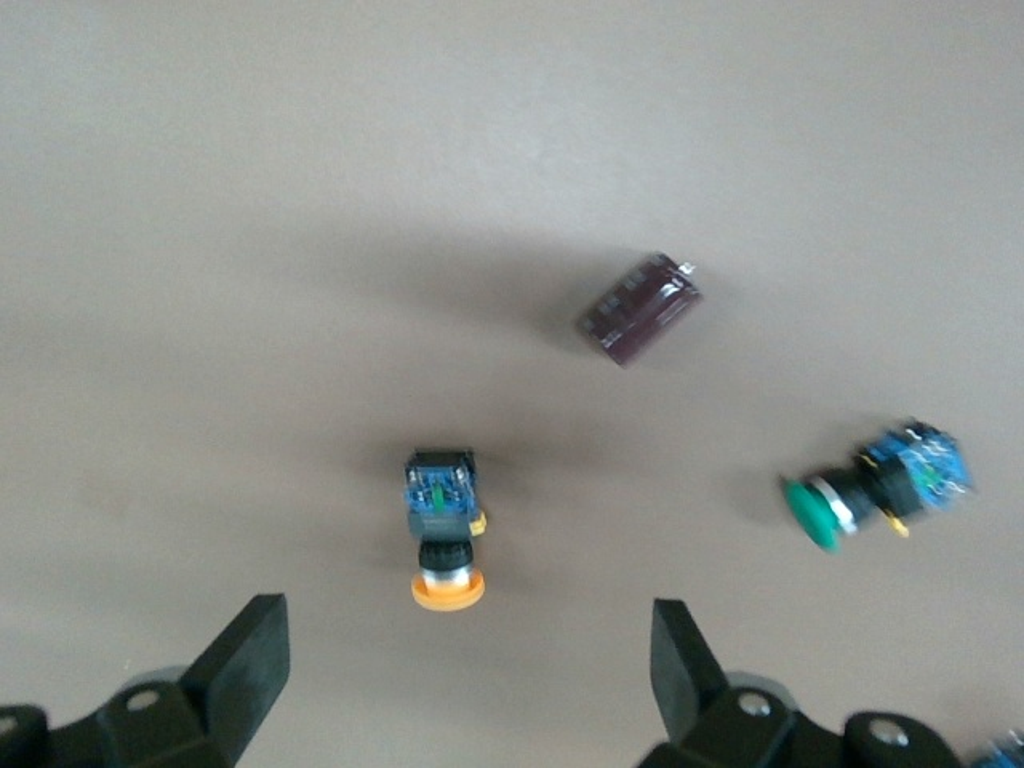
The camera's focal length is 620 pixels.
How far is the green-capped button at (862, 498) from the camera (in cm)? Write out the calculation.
True size ≈ 8.2 cm
Edge pixels: (801, 527), (959, 453)
Apparent size = √((959 − 801)² + (527 − 453)²) = 174 px
Distance from the camera = focal length × true size ÷ apparent size = 620 × 8.2 ÷ 174 = 29.2 cm
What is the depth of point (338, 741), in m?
0.395
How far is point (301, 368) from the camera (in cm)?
33.0
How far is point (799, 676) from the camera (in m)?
0.365
